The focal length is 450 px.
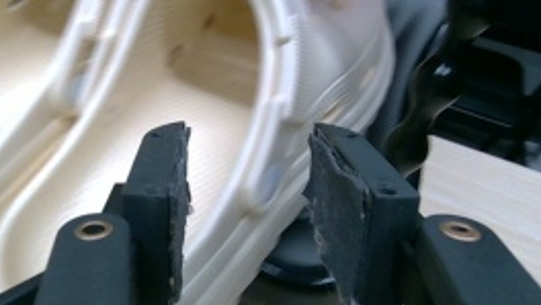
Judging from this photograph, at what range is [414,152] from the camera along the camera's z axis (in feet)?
0.572

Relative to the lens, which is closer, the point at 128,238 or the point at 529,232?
the point at 128,238

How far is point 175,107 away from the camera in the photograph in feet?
0.700

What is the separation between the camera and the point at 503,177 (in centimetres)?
50.4

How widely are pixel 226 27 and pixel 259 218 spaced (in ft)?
0.379

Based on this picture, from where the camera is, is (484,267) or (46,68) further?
(46,68)

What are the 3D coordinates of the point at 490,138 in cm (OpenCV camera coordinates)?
(53.8, -3.8, 118.1)

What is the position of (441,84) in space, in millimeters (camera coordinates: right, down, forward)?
(56, -23, 155)

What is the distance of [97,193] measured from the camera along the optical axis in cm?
18.2

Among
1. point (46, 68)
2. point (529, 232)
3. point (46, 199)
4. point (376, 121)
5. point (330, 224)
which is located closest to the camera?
point (330, 224)

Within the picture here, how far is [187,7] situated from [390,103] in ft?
0.438

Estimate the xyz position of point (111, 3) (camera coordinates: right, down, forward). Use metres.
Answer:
(-0.065, -0.061, 0.173)

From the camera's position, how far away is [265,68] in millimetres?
153

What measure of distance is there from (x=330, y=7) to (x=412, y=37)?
0.367 ft

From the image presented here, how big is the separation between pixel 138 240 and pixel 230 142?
132 millimetres

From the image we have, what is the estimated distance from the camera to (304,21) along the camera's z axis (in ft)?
0.522

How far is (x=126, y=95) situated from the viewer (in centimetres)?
19.3

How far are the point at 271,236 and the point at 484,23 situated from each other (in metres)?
0.105

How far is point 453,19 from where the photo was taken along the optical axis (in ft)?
0.474

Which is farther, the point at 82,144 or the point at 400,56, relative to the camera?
the point at 400,56

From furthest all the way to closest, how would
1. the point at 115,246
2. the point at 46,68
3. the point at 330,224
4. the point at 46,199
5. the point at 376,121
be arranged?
the point at 376,121 → the point at 46,68 → the point at 46,199 → the point at 330,224 → the point at 115,246

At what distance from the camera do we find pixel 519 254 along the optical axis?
0.412m

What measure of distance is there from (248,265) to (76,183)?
0.258 ft
